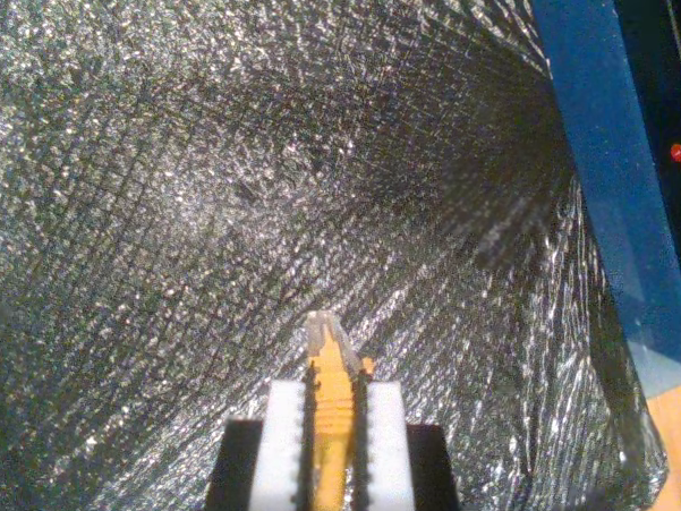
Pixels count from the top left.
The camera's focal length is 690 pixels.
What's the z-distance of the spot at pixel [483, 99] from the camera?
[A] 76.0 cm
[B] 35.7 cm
B

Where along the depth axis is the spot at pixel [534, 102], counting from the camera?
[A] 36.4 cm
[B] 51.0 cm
A

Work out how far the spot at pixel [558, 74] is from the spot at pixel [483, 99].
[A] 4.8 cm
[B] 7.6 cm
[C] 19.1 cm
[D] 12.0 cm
B

